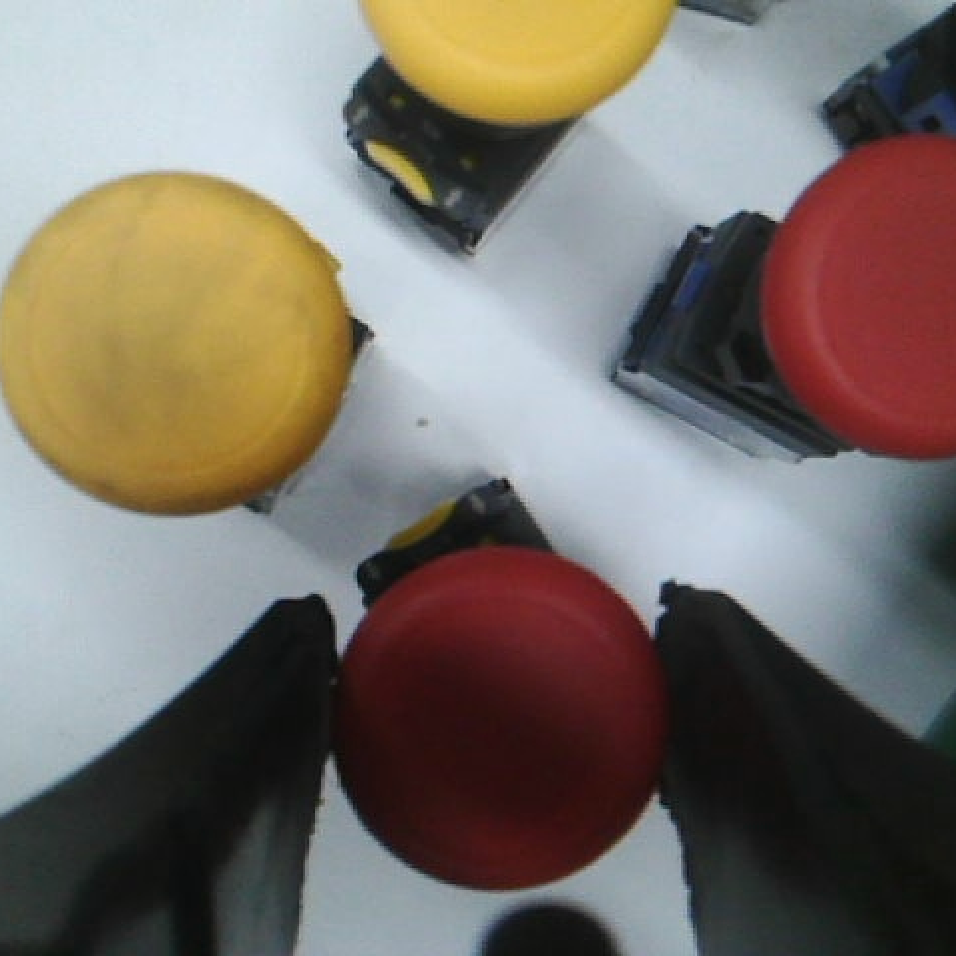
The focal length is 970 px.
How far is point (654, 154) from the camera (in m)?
0.189
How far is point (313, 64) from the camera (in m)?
0.183
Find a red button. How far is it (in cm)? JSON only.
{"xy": [923, 289], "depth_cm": 11.3}
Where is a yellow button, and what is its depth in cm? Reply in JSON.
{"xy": [176, 327], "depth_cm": 10.6}
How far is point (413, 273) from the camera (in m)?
0.184
